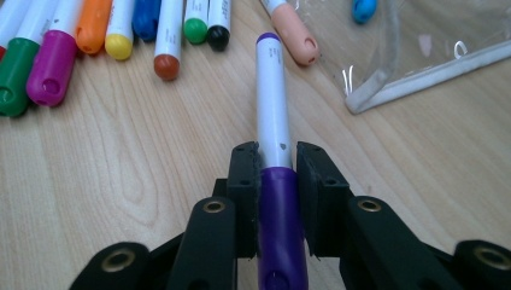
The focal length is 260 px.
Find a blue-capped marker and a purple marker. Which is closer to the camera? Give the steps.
Blue-capped marker: pixel (146, 13), depth: about 16.8 cm
Purple marker: pixel (282, 266), depth: about 7.6 cm
Comparison: 7.6 < 16.8
Closer to the camera: purple marker
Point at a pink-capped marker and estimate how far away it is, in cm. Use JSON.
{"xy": [53, 62], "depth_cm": 14.5}
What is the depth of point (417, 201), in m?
0.135
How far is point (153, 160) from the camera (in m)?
0.138
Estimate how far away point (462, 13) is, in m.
0.210
